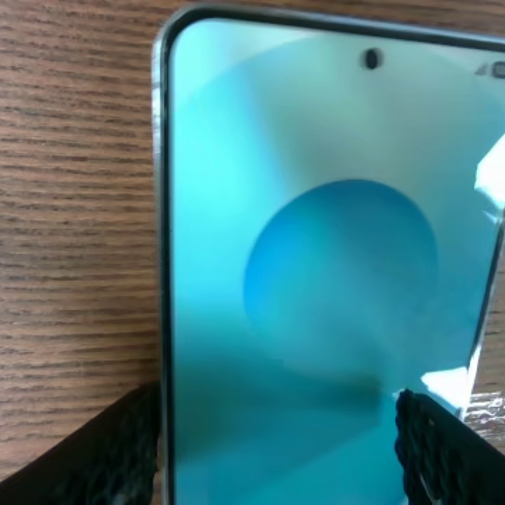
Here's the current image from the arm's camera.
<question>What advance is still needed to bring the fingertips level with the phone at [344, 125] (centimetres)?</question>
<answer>1.2 cm from the fingertips.</answer>
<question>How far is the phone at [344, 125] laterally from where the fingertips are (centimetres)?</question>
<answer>Close to 1.2 cm to the right.</answer>
